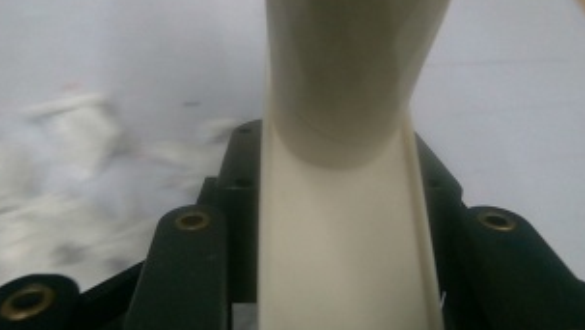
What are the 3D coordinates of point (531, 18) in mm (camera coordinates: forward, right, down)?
(260, 150, -92)

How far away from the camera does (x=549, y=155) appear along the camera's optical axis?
208 mm

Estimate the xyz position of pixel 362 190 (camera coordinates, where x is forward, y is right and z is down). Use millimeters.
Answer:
(81, 13, 5)

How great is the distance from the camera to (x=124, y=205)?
0.453 feet

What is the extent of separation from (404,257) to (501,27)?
22.3 cm

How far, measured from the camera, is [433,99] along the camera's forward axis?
20.3 cm

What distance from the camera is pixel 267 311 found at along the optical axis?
0.069 m

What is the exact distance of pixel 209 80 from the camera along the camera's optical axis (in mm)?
171

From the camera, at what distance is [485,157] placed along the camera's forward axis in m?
0.196

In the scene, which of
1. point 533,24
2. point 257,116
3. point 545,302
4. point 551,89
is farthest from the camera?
point 533,24

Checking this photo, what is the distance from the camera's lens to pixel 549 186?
19.9cm

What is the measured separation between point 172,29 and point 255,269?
0.441 feet

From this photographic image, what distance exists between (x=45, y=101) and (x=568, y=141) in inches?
9.50

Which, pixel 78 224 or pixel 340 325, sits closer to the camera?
pixel 340 325

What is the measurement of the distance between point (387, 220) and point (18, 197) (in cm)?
11.4

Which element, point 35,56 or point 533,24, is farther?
point 533,24

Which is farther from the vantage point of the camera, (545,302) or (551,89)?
(551,89)

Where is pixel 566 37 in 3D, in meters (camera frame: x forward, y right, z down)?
(0.261, 0.173, -0.080)

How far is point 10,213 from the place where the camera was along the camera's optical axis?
0.411 feet

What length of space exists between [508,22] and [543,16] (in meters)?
0.034

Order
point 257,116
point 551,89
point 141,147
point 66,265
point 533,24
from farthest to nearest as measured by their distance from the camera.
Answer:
point 533,24 → point 551,89 → point 257,116 → point 141,147 → point 66,265

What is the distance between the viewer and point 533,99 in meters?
0.224

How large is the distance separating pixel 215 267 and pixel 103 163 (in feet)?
0.314
